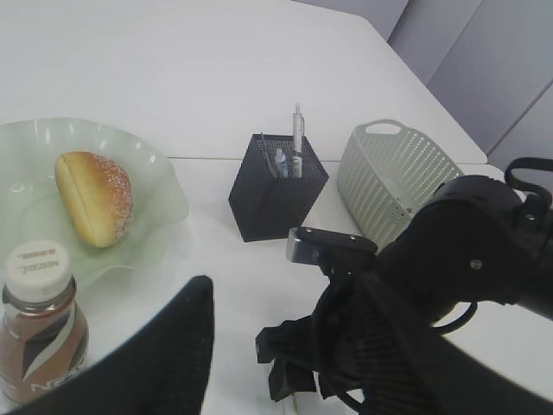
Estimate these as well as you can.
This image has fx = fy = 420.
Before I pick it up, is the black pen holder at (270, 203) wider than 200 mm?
no

